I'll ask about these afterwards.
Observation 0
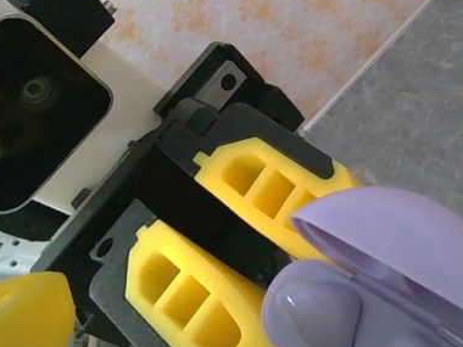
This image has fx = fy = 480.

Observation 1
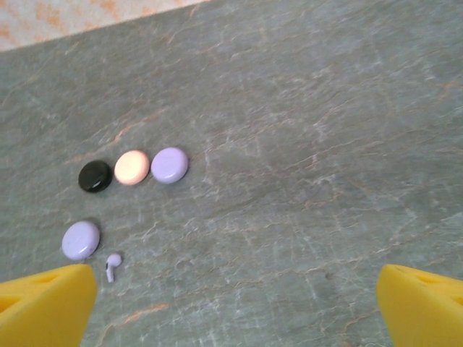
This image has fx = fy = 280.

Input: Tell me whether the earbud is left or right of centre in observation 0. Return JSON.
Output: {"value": "right"}
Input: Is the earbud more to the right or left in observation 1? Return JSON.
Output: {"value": "left"}
